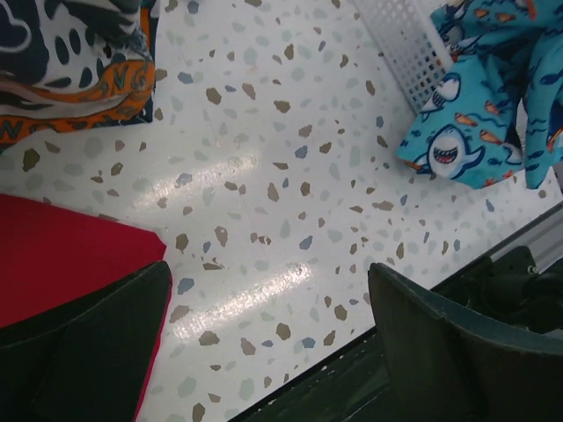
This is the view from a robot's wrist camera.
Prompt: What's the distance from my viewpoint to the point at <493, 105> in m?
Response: approximately 0.341m

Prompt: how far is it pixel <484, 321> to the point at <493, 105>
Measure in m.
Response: approximately 0.330m

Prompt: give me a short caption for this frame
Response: A dark two-fingered gripper over a spotted white surface with colorful fabrics around it.

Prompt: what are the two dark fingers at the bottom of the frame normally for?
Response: gripping and picking up objects

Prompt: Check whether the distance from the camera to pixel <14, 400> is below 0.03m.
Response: nope

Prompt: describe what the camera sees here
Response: A white surface with scattered grey-brown spots fills the middle, with several pieces of fabric around its edges. There is plain red fabric at the left, dark patterned fabric with orange at the upper left, and blue patterned fabric by a white perforated object at the upper right. Dark gripper fingers reach in from the bottom.

